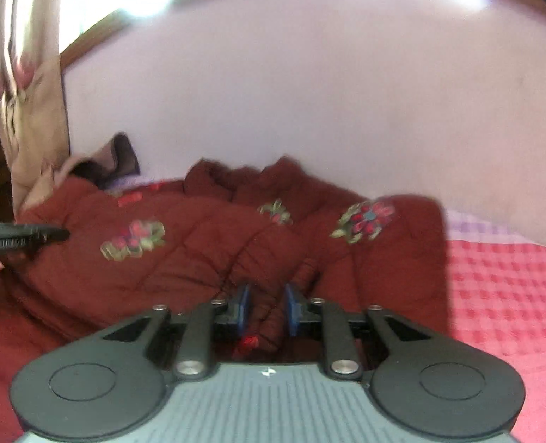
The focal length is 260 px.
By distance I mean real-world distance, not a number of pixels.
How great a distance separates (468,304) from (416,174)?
0.189 m

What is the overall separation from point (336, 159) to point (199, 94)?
250 millimetres

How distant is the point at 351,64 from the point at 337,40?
0.039m

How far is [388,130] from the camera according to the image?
31.2 centimetres

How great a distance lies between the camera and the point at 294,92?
0.342m

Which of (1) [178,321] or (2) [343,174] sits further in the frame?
(2) [343,174]

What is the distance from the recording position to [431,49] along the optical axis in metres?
0.240

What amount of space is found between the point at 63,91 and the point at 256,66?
0.655 m

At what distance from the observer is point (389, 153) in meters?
0.324

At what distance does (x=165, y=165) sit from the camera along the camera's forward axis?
49.7cm

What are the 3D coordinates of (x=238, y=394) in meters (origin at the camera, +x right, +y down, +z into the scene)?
(-0.007, 0.037, 0.048)

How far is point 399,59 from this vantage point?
10.42 inches

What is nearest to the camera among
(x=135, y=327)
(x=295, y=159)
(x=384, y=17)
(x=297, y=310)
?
(x=135, y=327)

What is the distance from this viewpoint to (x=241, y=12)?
0.309m

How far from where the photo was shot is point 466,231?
0.280 m

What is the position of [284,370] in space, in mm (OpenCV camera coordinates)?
(3, 36, 57)

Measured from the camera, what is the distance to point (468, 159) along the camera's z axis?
277 mm

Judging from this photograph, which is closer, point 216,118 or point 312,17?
point 312,17

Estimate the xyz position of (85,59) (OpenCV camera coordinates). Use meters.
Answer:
(-0.474, -0.421, 0.459)

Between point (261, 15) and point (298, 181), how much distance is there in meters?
0.256

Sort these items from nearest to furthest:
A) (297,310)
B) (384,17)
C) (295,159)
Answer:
1. (297,310)
2. (384,17)
3. (295,159)

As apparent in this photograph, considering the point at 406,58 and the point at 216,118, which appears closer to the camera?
the point at 406,58

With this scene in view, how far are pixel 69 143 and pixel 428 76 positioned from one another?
915 mm
